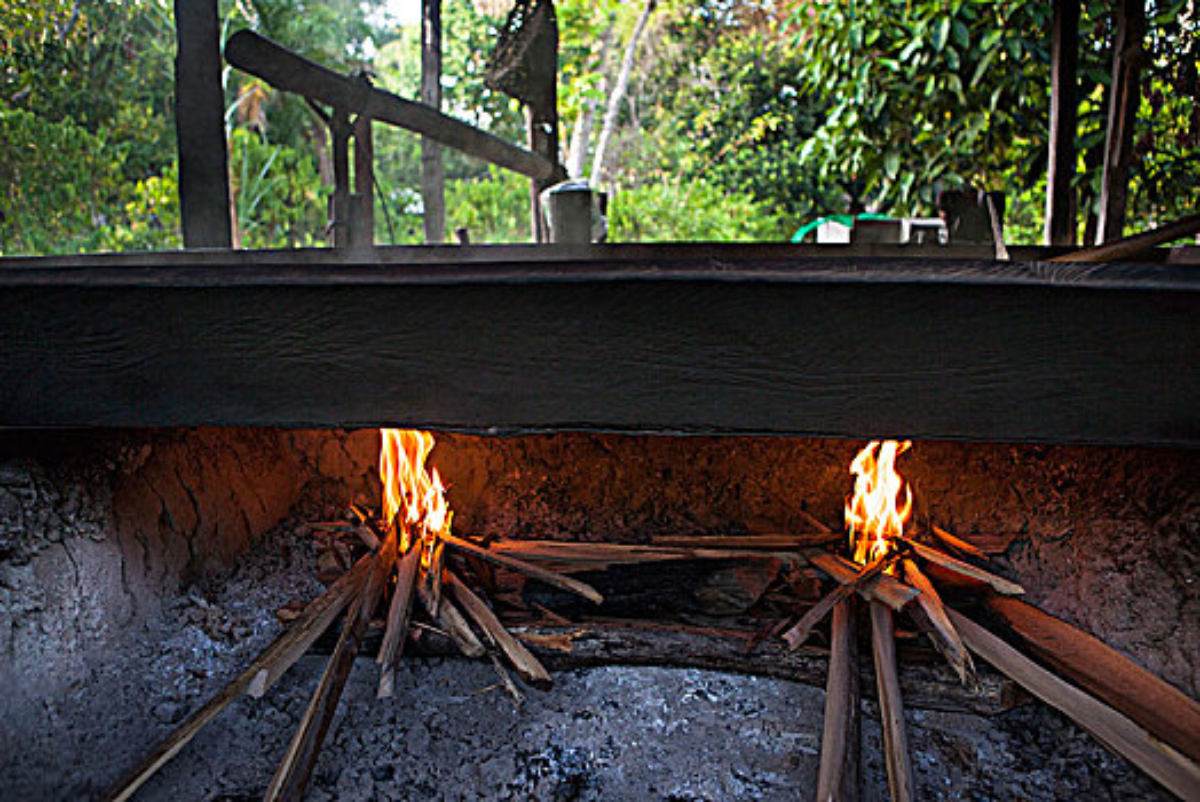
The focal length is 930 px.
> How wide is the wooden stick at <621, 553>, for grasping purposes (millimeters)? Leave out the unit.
36
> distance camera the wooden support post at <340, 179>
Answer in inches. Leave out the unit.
129.9
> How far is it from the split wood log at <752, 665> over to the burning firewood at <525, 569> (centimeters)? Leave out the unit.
41.1
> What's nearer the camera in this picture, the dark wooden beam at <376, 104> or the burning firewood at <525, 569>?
burning firewood
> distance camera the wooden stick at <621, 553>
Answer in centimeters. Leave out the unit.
163.8
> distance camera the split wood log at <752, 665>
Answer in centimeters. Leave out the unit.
150.4
